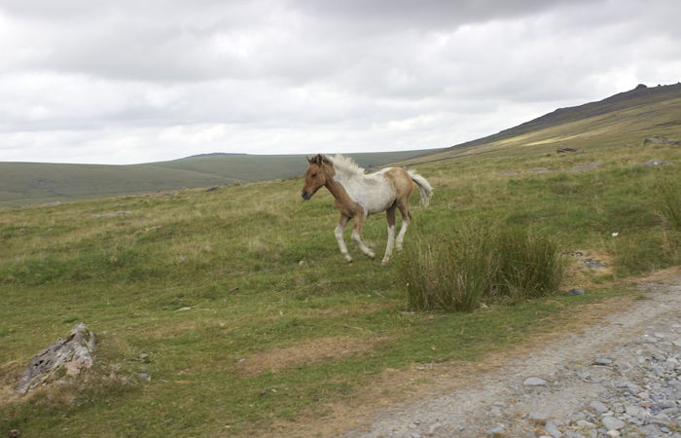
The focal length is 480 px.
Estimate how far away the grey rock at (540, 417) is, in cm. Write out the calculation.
Edge pixels: (527, 416), (550, 418)
Physical span: about 21.7 cm
Span in the image = sqrt((550 - 527)^2 + (418 - 416)^2) = 23 px
Distance = focal length * physical span / span in the image = 480 * 21.7 / 23 = 452.9 cm
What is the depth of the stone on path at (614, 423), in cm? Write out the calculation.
Edge pixels: (601, 423), (625, 423)
Physical span: about 20.7 cm
Span in the image = 625 - 601 = 24 px
Distance = focal length * physical span / span in the image = 480 * 20.7 / 24 = 414.0 cm
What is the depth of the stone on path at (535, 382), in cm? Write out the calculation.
Edge pixels: (523, 382), (547, 382)
Physical span: about 25.8 cm
Span in the image = 547 - 523 = 24 px
Distance = focal length * physical span / span in the image = 480 * 25.8 / 24 = 516.0 cm
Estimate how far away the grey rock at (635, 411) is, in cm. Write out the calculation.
Edge pixels: (625, 409), (643, 411)
Physical span: about 17.7 cm
Span in the image = sqrt((643 - 625)^2 + (411 - 409)^2) = 18 px
Distance = focal length * physical span / span in the image = 480 * 17.7 / 18 = 472.0 cm
